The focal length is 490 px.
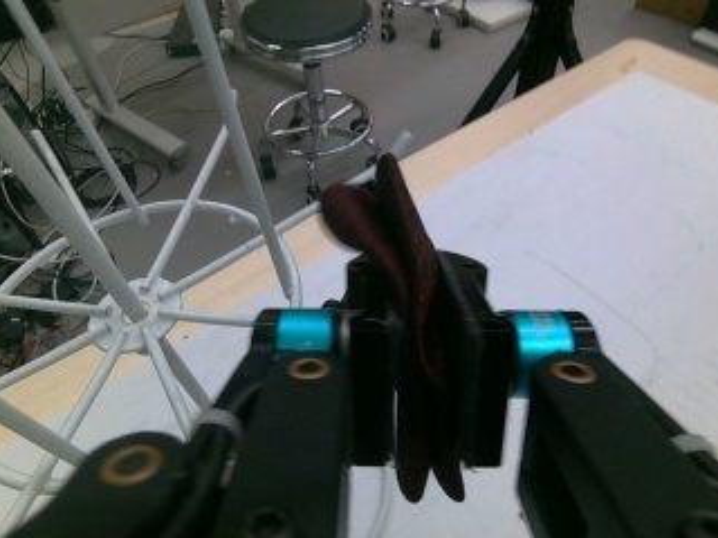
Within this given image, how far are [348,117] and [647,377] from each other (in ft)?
4.604

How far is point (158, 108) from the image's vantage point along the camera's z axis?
5.768ft

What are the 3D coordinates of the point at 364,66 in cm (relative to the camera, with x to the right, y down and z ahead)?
(2.3, -78.6, 188.2)

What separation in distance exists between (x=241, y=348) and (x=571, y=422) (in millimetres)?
336

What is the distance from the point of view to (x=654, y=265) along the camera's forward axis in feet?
1.313

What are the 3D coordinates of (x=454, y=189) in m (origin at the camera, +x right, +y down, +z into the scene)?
(0.092, -0.077, 0.469)

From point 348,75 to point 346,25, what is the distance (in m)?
0.774

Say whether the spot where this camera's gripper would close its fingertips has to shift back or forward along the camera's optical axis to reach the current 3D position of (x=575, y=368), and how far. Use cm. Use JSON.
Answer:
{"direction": "back", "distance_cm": 4.2}

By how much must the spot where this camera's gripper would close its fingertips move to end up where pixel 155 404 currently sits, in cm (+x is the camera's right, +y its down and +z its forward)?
(-15.6, 8.9, 23.5)

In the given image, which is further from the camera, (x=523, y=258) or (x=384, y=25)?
(x=384, y=25)

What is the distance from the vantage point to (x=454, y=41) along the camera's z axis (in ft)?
6.442

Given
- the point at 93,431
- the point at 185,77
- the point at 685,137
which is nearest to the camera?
the point at 93,431

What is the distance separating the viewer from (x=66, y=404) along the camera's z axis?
0.353m

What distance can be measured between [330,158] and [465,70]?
0.703m

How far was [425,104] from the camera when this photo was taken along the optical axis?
1.702 metres

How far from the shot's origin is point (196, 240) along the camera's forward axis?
4.540 ft

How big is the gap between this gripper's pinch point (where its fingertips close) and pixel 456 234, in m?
0.331

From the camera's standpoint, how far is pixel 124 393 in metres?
0.355

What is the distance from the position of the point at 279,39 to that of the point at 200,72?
37.90 inches

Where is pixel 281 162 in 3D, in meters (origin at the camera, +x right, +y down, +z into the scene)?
(-0.242, -0.335, 1.537)

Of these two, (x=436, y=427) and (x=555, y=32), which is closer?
(x=436, y=427)

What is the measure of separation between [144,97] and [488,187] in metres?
1.718

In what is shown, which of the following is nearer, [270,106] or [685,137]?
[685,137]

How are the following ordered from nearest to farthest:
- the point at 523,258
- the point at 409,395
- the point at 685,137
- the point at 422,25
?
the point at 409,395, the point at 523,258, the point at 685,137, the point at 422,25

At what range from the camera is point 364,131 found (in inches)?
55.59

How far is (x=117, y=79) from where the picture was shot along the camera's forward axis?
1.892 meters

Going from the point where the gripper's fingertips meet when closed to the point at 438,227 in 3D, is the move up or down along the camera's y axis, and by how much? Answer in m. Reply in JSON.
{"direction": "up", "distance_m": 0.045}
